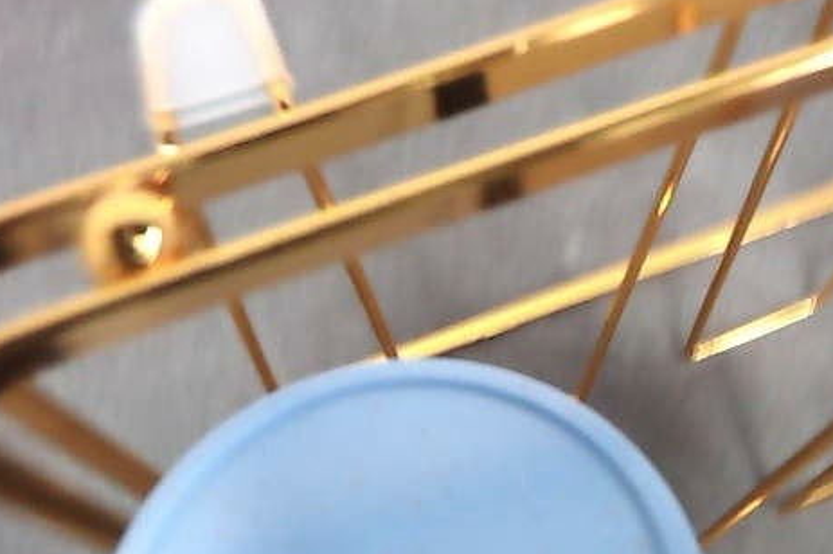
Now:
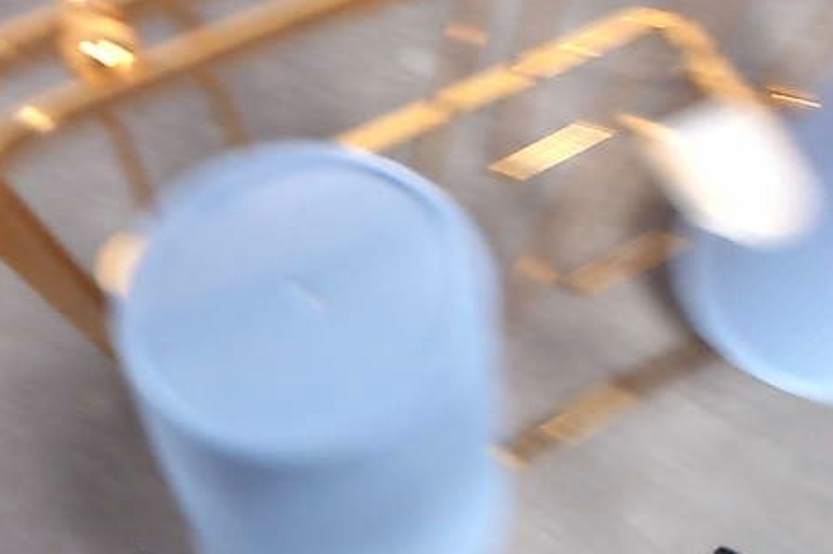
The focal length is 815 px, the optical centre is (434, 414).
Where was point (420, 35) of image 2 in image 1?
[606, 203]
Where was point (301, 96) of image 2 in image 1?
[469, 270]
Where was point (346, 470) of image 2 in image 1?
out of view
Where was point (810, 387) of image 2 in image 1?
out of view
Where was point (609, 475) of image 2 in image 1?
out of view
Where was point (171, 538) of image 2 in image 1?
out of view
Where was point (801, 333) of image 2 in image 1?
out of view
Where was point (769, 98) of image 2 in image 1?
out of view
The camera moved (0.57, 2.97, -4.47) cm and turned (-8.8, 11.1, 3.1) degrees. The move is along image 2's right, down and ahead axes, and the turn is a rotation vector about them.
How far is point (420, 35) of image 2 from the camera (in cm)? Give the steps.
In image 1: (606, 203)
Lens distortion: small
Corrected for the turn = (606, 203) rotated by (8.8, -11.1, -3.1) degrees = (435, 63)
Shift in y = 63 − 35 = 28 px
Pixels from centre = 63 − 414 = -351 px
Depth = (focal length × move down − pixels from centre × move ahead) ÷ shift = (815 × 2.97 − (-351) × (-4.47)) ÷ 28 = (2420.55 − 1568.97) ÷ 28 = 851.58 ÷ 28 = 30.4 cm
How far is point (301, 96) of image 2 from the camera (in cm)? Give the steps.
In image 1: (469, 270)
Lens distortion: small
Corrected for the turn = (469, 270) rotated by (8.8, -11.1, -3.1) degrees = (296, 136)
Shift in y = 136 − 96 = 40 px
Pixels from centre = 136 − 414 = -278 px
Depth = (focal length × move down − pixels from centre × move ahead) ÷ shift = (815 × 2.97 − (-278) × (-4.47)) ÷ 40 = (2420.55 − 1242.66) ÷ 40 = 1177.89 ÷ 40 = 29.4 cm
